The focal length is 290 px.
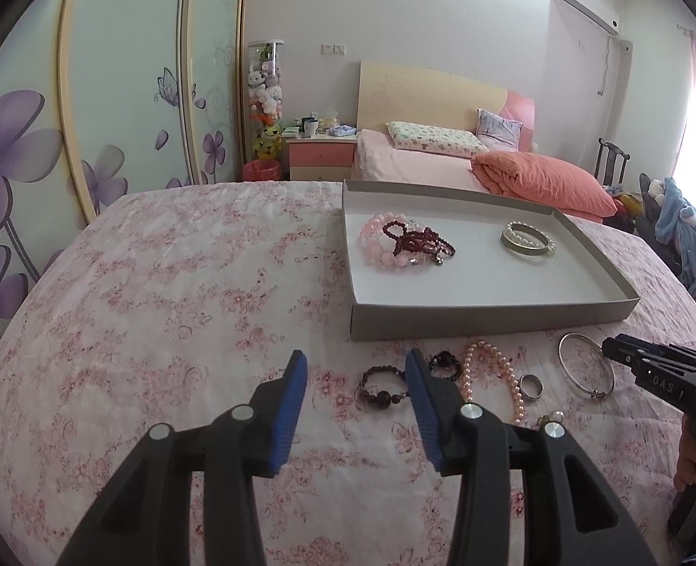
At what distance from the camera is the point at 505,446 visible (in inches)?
2.26

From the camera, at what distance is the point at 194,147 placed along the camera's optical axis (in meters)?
1.206

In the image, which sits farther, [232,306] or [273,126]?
[273,126]

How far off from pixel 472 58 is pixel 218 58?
70.95 inches

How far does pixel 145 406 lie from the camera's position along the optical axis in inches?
5.45

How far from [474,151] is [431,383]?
191.0cm

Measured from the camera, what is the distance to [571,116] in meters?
1.744

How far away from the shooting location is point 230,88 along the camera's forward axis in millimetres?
1530

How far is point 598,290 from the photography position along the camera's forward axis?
251mm

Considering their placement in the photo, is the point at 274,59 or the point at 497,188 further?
the point at 274,59

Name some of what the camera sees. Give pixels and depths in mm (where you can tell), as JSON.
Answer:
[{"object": "flowered bedspread", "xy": [170, 310], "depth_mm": 202}, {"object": "ring", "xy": [530, 386]}, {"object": "dark bead bracelet", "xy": [380, 394]}, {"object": "pink pearl strand", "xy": [496, 380]}, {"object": "thin silver bangle", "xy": [587, 372]}]

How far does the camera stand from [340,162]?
180.5 cm

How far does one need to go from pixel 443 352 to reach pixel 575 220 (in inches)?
18.06

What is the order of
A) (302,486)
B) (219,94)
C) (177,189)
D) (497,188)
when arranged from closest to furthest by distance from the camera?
(302,486), (177,189), (497,188), (219,94)

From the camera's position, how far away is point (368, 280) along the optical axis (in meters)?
0.239

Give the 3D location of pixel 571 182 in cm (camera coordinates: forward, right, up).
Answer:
(97.5, 102.5, 47.2)

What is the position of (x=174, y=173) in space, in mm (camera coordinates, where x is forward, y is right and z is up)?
(1114, -826, 518)

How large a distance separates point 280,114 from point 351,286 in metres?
2.090
